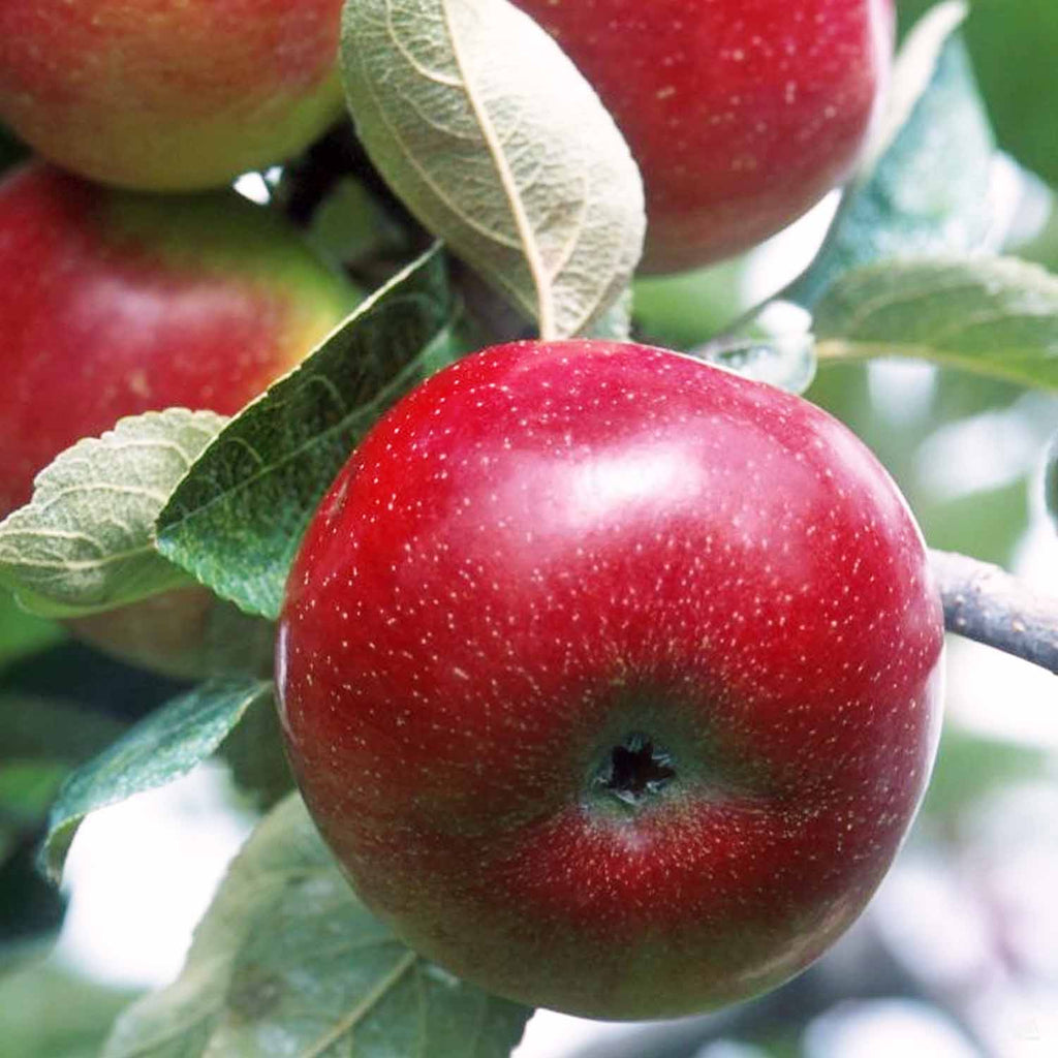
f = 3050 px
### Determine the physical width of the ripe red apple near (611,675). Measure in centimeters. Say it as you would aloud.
Eight centimetres

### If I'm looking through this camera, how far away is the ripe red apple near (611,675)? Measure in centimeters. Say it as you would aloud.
Thirty-two centimetres

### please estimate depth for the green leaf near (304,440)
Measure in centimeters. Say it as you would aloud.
Thirty-seven centimetres

